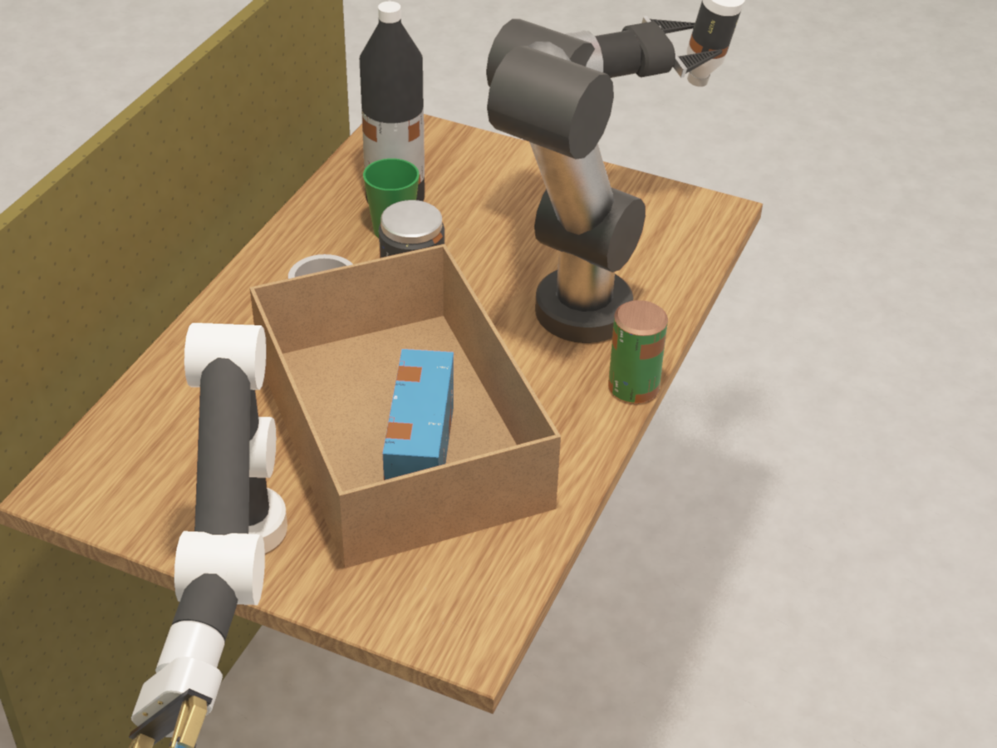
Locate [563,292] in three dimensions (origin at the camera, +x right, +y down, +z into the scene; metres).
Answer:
(0.086, -0.107, 2.000)

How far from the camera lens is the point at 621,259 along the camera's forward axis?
194.5 cm

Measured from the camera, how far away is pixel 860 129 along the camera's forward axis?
13.338 ft

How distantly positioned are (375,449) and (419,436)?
0.436ft

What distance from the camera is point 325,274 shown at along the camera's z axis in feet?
6.291

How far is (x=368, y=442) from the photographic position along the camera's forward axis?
1.857 m

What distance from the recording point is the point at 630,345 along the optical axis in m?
1.856

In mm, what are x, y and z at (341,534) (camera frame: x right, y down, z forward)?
(-175, 179, 1682)

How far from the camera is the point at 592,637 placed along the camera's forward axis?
278.0 cm

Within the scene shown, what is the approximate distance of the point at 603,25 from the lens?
445.2 cm

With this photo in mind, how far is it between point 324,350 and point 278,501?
0.994 ft

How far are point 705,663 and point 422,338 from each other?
1.048m

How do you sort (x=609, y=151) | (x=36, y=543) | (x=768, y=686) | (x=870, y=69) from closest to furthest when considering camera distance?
(x=36, y=543) → (x=768, y=686) → (x=609, y=151) → (x=870, y=69)

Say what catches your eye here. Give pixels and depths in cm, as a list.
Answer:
- bottle (713, 35): 203.0 cm
- box (419, 413): 176.1 cm

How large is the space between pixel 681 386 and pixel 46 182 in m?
1.776

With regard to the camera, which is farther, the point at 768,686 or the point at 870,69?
the point at 870,69

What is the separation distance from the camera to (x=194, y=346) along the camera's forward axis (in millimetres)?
1536

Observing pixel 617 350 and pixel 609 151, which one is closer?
pixel 617 350
